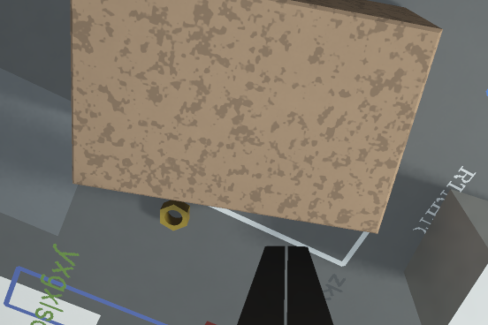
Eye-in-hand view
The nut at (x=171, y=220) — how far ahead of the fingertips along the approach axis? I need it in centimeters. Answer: 1.7
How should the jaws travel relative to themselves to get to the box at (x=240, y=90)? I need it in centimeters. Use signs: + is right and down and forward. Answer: (-1.1, -6.1, -2.2)
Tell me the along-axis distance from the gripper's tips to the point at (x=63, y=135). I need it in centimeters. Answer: 1.9
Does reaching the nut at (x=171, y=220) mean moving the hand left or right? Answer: left
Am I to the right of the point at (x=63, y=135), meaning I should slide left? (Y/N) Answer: Y
